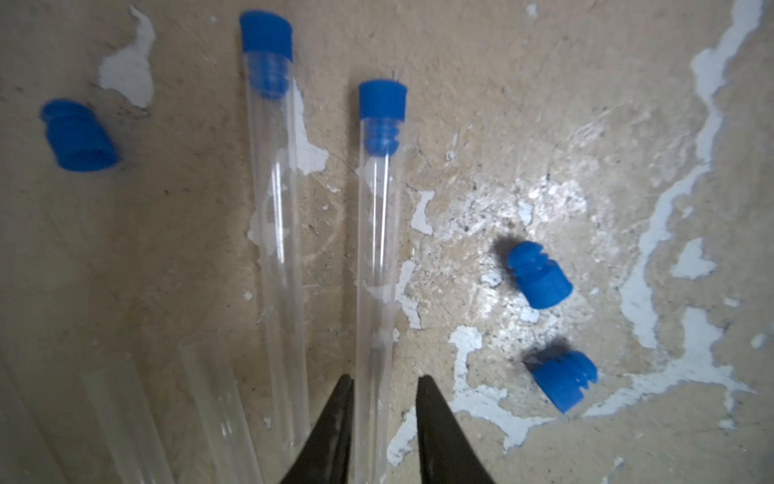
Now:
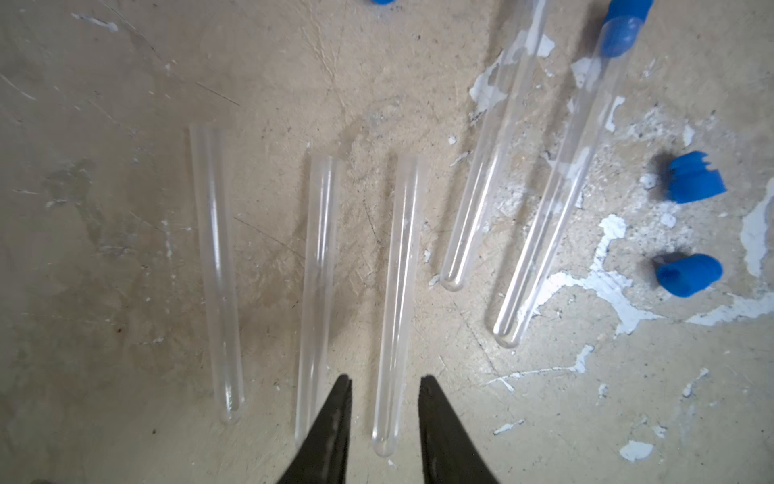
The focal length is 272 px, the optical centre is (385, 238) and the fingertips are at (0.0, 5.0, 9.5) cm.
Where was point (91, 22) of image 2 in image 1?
out of view
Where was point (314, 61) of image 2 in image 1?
[61, 252]
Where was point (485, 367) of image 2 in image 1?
out of view
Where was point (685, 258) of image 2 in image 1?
[560, 354]
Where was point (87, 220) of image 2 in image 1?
out of view
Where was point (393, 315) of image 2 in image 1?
out of view
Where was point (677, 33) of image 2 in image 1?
[475, 93]
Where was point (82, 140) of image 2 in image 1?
out of view
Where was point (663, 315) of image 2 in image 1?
[553, 416]
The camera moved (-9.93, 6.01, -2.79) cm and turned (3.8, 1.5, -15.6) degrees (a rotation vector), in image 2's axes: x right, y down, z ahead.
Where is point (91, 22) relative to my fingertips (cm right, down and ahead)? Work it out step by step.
Same point in image 1: out of view, so can't triangulate
Depth by eye ≈ 14.1 cm
Right of the camera ≈ -15.3 cm
Down from the camera ≈ -10.6 cm
From the fingertips = (right, down, depth) - fingertips = (-15.3, -10.6, 14.1) - (0.0, 5.0, 9.5) = (-15.3, -15.6, 4.6) cm
Between the fingers? no
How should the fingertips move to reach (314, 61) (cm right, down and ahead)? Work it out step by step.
Same point in image 1: (61, 252)
Lens distortion: small
Without the rotation = (61, 252) rotated by (-3.8, -1.5, 15.6) degrees = (51, 179)
Shift in x = 51 - 314 = -263 px
Pixels from centre = 51 - 385 = -334 px
Depth = (focal length · move right - pixels from centre · move ahead) / shift = (272 · (-9.93) - (-334) · (-2.79)) / (-263) = (-2700.96 - 931.86) / (-263) = -3632.82 / (-263) = 13.8 cm
Right of the camera ≈ -3.6 cm
Down from the camera ≈ -8.4 cm
From the fingertips = (right, down, depth) - fingertips = (-3.6, -8.4, 13.8) - (0.0, 5.0, 9.5) = (-3.6, -13.4, 4.3) cm
Between the fingers? no
